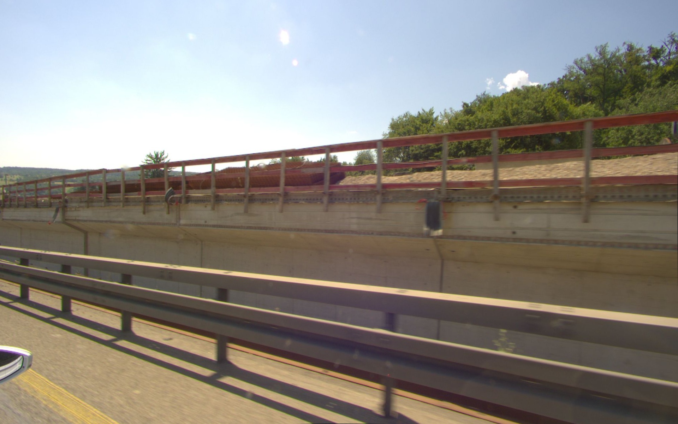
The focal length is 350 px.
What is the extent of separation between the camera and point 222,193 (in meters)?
12.3

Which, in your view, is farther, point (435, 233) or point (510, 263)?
point (510, 263)

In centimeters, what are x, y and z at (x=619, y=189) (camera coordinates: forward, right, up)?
(664, 536, 54)

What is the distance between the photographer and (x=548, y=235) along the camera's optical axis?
7217 millimetres

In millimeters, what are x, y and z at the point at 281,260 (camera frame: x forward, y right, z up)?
(12360, -2074, -1453)

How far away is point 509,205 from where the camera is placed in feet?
24.9

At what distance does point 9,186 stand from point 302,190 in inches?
987

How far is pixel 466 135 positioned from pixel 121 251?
17789mm

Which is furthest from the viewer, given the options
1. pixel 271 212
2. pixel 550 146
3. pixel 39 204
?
pixel 550 146

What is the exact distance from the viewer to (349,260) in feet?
35.8

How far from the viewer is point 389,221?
901 centimetres

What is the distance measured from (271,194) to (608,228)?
28.3 ft

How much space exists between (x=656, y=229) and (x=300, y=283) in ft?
30.5

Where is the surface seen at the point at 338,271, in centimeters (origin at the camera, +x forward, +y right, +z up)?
(1112, -2, -164)

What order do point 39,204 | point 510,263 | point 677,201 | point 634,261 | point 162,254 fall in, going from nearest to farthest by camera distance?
point 677,201
point 634,261
point 510,263
point 162,254
point 39,204

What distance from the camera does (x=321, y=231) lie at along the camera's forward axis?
10.1 metres

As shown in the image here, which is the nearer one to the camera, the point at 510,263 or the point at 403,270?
the point at 510,263

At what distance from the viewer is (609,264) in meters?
7.21

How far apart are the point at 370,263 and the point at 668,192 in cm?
681

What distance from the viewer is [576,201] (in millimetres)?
6959

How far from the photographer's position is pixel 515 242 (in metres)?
7.53

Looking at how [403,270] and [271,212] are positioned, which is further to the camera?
[271,212]

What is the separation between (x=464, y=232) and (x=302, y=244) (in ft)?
17.5
